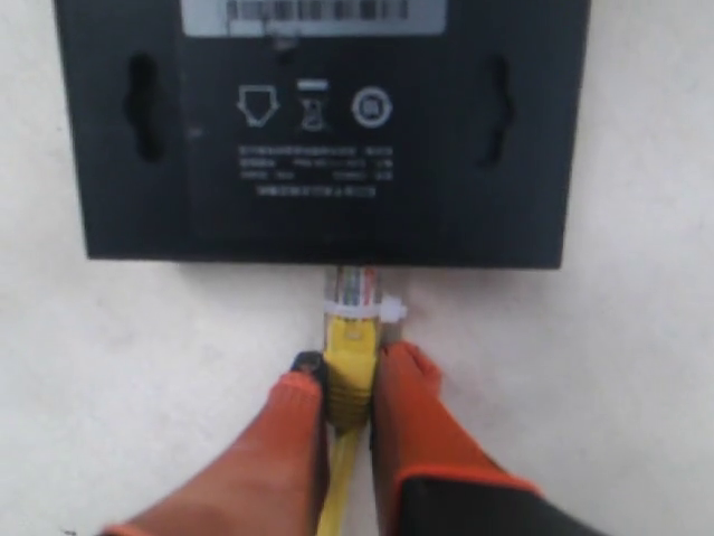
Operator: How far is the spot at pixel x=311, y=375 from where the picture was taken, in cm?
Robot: About 10.3 centimeters.
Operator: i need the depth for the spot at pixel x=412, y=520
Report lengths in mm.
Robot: About 68 millimeters.
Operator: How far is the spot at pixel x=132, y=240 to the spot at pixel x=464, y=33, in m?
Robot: About 0.062 meters.
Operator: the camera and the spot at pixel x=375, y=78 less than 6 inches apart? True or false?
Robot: True.
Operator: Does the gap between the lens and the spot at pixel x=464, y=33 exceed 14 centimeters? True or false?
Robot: False.
